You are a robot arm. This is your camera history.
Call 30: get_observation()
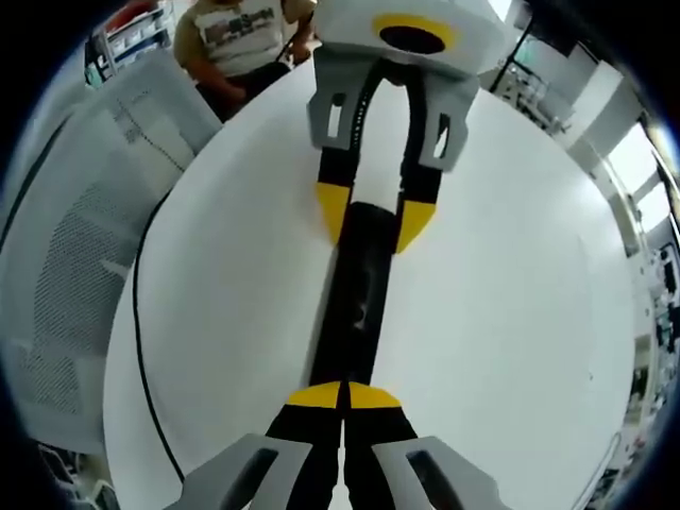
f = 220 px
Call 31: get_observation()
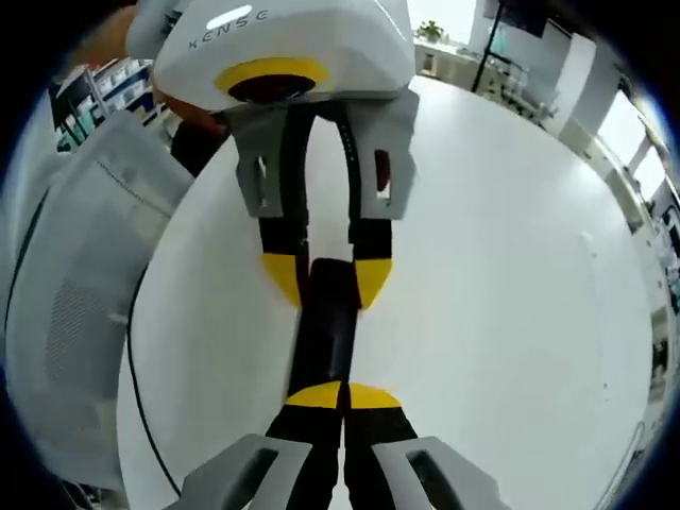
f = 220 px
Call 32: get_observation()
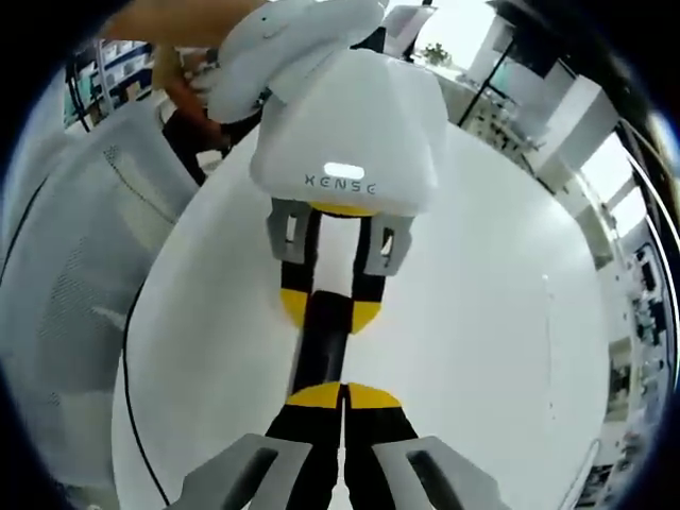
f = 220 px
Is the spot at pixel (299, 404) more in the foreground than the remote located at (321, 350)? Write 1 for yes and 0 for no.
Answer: 1
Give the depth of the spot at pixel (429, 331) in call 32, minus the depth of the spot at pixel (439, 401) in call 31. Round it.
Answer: 8 cm.
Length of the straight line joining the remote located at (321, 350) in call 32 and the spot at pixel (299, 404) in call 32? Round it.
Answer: 10 cm.
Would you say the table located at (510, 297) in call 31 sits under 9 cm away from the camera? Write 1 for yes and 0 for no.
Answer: 0
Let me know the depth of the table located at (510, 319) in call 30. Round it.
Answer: 16 cm.
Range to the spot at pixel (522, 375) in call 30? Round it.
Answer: 15 cm.
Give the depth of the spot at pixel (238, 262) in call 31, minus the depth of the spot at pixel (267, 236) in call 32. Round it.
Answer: -4 cm.
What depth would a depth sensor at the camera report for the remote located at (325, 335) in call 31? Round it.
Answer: 15 cm.
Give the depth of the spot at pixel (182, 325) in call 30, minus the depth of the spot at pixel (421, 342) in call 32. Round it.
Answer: -7 cm.
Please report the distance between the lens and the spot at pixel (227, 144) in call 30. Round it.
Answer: 20 cm.
